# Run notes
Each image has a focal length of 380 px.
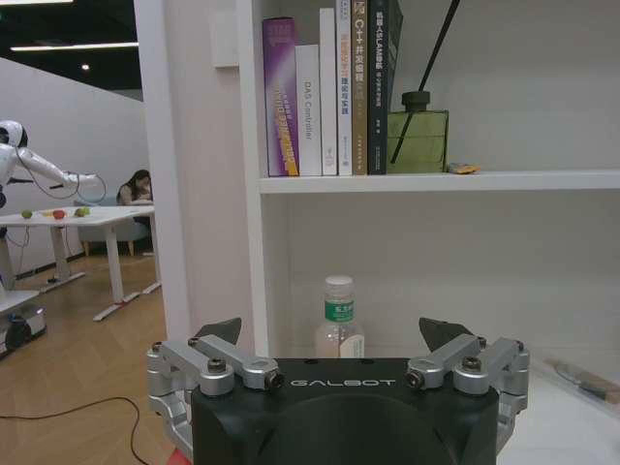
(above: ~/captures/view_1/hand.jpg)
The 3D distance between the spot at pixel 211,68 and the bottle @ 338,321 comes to 19.7 in.
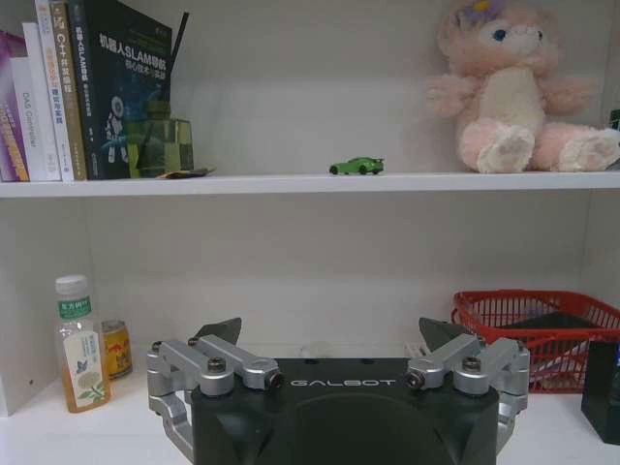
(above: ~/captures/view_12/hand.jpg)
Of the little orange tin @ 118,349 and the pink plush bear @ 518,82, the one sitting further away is the little orange tin.
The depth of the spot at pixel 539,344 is 21.7 in.
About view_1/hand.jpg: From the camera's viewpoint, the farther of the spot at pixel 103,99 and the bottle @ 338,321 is the spot at pixel 103,99.
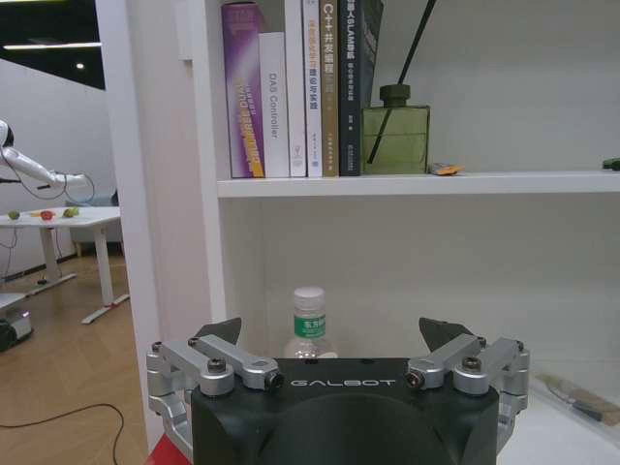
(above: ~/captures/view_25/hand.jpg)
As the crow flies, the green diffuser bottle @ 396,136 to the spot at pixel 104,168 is 207.2 in.
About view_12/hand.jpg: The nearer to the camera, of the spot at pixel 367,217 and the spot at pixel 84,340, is the spot at pixel 84,340.
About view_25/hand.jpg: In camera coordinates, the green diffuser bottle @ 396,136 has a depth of 20.0 in.
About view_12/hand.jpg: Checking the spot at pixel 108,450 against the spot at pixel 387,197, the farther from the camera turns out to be the spot at pixel 387,197.
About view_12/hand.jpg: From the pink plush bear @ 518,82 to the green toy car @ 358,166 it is 10.6 in.
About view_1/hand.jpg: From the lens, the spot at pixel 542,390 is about 23.7 in away.
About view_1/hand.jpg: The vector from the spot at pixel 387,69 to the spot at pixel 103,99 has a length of 213.9 in.
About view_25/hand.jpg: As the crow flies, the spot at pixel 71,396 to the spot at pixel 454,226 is 81.2 in.
